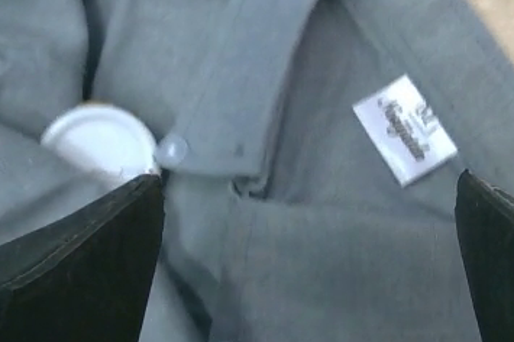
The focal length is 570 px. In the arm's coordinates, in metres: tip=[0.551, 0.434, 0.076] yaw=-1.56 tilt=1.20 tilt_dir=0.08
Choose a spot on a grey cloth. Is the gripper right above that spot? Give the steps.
Grey cloth: at (312, 268)
Going straight down, the gripper lands at: (317, 198)
Error right in the picture ≈ -0.001 m
Error up in the picture ≈ -0.019 m
Picture right, in the arm's axes = (cos(yaw), sin(yaw)) = (cos(-1.56), sin(-1.56)) = (0.011, -1.000)
Picture up, in the arm's axes = (-sin(yaw), cos(yaw)) = (1.000, 0.011)
Move = error right × picture right + error up × picture up = -0.001 × (0.011, -1.000) + (-0.019) × (1.000, 0.011) = (-0.019, 0.001) m
Goal = tip + move = (0.551, 0.434) + (-0.019, 0.001) = (0.532, 0.435) m
Distance to move = √((-0.019)² + 0.001²) = 0.019 m
Lined up (within 0.02 m)? 0.019 < 0.02, so yes
